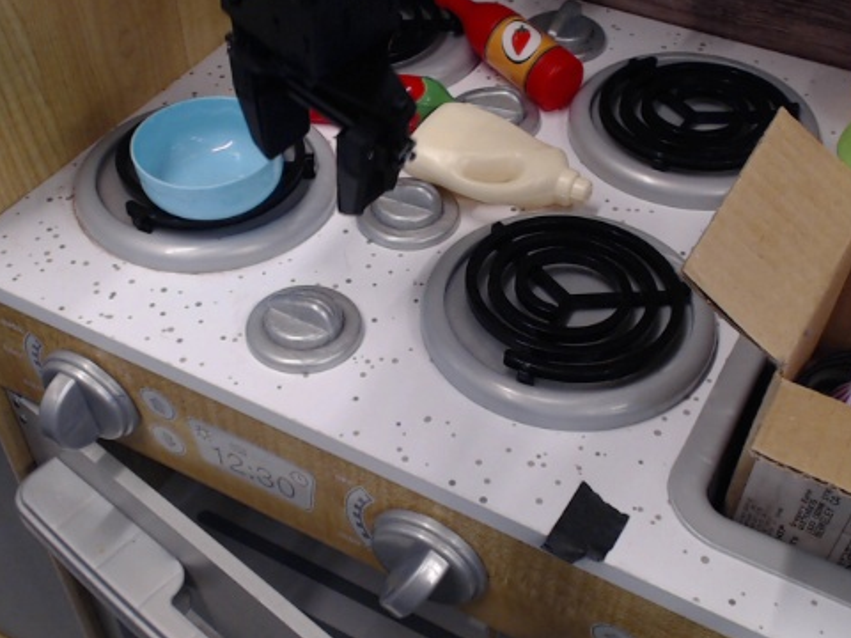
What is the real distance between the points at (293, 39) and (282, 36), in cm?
0.6
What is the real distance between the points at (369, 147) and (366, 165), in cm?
0.8
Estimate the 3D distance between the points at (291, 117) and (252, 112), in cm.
2.6
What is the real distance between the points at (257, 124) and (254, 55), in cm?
3.3
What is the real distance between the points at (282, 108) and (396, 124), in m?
0.083
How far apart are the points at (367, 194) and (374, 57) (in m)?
0.061
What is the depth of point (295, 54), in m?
0.413
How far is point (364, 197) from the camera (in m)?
0.445
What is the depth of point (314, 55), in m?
0.405
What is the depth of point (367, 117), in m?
0.418
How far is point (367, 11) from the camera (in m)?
0.411
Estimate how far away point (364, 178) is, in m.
0.432
